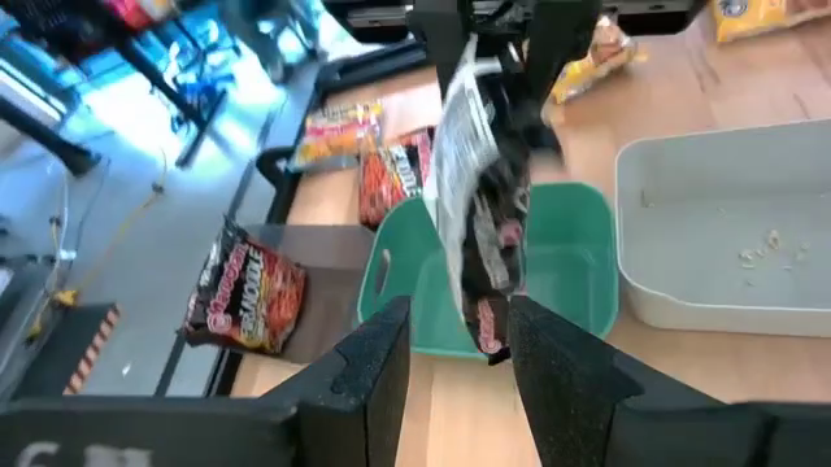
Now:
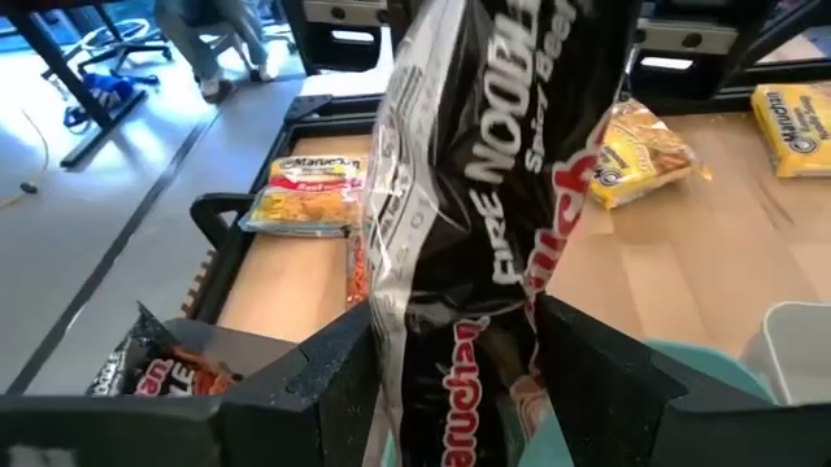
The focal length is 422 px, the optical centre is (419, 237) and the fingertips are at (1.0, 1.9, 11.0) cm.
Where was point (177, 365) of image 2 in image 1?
[251, 248]
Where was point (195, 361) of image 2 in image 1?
[264, 248]
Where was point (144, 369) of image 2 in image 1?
[231, 248]
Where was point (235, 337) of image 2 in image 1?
[293, 232]
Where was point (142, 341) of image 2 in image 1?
[229, 235]
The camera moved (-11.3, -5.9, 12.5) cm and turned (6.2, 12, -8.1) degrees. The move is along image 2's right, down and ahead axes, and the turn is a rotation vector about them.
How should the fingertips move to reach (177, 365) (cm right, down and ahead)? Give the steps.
Match in image 1: (251, 248)
Lens distortion: small
With the camera's turn undone = (251, 248) rotated by (-6.2, -12, 8.1) degrees = (133, 264)
Disparity in y = 264 - 365 = -101 px
Pixels from centre = 264 - 237 = 27 px
Depth = (focal length · move down - pixels from centre · move ahead) / disparity = (422 · (-5.9) - 27 · 12.5) / (-101) = (-2489.8 - 337.5) / (-101) = -2827.3 / (-101) = 28.0 cm
Right of the camera = (x - centre x) · depth / focal length = (177 - 419) · 28.0 / 422 = -16.1 cm
Down from the camera = (y - centre y) · depth / focal length = (365 - 237) · 28.0 / 422 = 8.5 cm
From the fingertips = (right, down, depth) - fingertips = (-16.1, 8.5, 28.0) - (1.0, 1.9, 11.0) = (-17.1, 6.6, 17.0) cm
If I closed now, would that point be between the fingertips? no
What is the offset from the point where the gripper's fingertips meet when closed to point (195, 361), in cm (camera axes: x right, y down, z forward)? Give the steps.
Match in image 1: (264, 248)
Lens distortion: small
With the camera's turn undone = (264, 248) rotated by (-6.2, -12, 8.1) degrees = (149, 266)
Disparity in y = 266 - 361 = -95 px
Pixels from centre = 266 - 237 = 29 px
Depth = (focal length · move down - pixels from centre · move ahead) / disparity = (422 · (-5.9) - 29 · 12.5) / (-95) = (-2489.8 - 362.5) / (-95) = -2852.3 / (-95) = 30.0 cm
Right of the camera ≈ -16.1 cm
Down from the camera ≈ 8.9 cm
From the fingertips = (right, down, depth) - fingertips = (-16.1, 8.9, 30.0) - (1.0, 1.9, 11.0) = (-17.1, 7.0, 19.0) cm
If I closed now, would that point be between the fingertips? no
